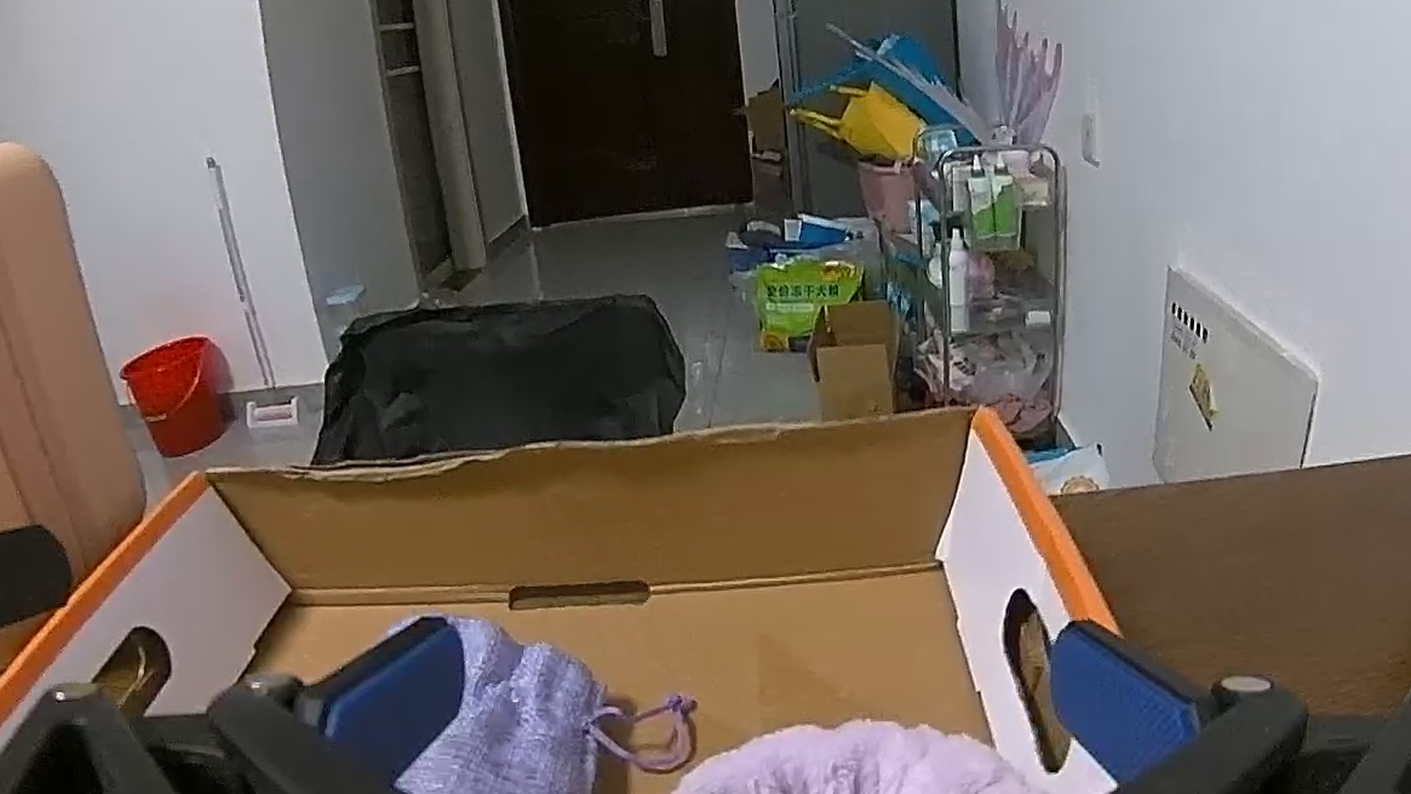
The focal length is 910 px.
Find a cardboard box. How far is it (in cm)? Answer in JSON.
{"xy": [855, 341], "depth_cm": 206.7}
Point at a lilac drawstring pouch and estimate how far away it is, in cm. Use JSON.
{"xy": [512, 772], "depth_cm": 23.1}
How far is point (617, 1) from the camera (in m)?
4.156
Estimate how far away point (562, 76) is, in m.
4.315
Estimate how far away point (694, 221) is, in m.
4.361
